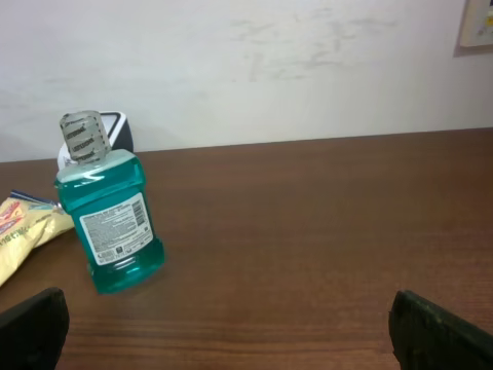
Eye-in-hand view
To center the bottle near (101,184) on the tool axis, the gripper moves 11 cm left and 5 cm down.
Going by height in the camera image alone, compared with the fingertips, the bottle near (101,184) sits higher.
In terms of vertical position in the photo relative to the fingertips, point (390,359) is further down.
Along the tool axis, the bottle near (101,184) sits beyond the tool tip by 18 cm.
